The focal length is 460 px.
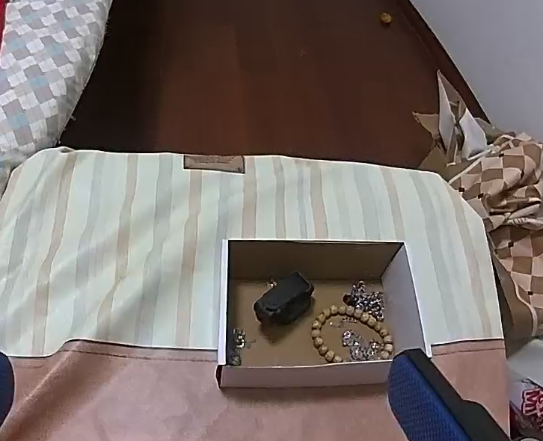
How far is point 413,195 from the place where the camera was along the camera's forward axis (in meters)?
0.552

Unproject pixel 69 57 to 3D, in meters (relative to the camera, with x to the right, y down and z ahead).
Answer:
(-0.324, -0.270, 0.666)

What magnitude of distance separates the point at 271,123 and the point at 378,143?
314mm

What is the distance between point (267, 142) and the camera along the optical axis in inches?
48.55

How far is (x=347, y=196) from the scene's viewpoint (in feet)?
1.781

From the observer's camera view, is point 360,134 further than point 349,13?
No

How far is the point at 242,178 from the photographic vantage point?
53.8 cm

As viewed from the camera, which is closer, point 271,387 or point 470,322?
point 271,387

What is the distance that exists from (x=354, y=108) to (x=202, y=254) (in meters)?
1.019

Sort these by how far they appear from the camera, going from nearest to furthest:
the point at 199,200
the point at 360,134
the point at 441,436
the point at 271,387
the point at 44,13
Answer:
the point at 441,436 < the point at 271,387 < the point at 199,200 < the point at 44,13 < the point at 360,134

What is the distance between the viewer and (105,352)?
390 mm

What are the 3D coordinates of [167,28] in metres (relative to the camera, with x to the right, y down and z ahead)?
(-0.357, -0.698, 1.526)

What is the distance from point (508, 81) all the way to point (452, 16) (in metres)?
0.401

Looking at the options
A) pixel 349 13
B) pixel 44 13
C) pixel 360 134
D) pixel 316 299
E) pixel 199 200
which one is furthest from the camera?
pixel 349 13

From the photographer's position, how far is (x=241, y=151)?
120.3 cm

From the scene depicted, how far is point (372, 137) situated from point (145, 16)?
3.148 feet

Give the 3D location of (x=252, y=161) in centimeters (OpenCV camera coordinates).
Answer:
(-2.3, -7.1, 55.6)

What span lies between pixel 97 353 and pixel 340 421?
0.232 metres

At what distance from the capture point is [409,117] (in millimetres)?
1368

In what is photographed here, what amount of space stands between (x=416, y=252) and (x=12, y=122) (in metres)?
0.544

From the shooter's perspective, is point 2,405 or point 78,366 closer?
point 2,405

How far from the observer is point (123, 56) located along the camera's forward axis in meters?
1.397

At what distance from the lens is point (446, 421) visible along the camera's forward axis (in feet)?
0.283
